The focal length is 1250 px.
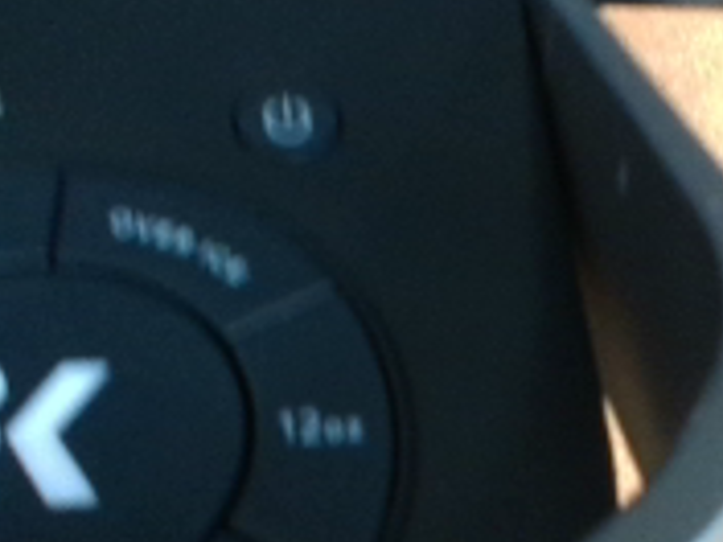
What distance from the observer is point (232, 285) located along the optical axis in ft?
0.568

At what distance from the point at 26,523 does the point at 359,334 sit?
49 mm

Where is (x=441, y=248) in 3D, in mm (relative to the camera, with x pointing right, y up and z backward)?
(11, 3, -173)

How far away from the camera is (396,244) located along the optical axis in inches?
6.83

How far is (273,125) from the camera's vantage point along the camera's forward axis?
0.179 meters

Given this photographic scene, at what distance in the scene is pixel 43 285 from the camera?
173 mm

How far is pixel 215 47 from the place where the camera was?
0.181 meters

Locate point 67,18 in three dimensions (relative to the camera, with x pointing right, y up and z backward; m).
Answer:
(-0.041, 0.036, -0.181)

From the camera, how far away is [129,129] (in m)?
0.178

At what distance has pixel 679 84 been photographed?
536 mm

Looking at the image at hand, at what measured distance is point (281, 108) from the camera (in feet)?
0.589

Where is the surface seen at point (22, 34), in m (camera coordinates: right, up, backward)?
(-0.047, 0.033, -0.180)

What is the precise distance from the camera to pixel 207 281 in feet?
0.568

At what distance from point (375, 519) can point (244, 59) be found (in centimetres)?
6.8
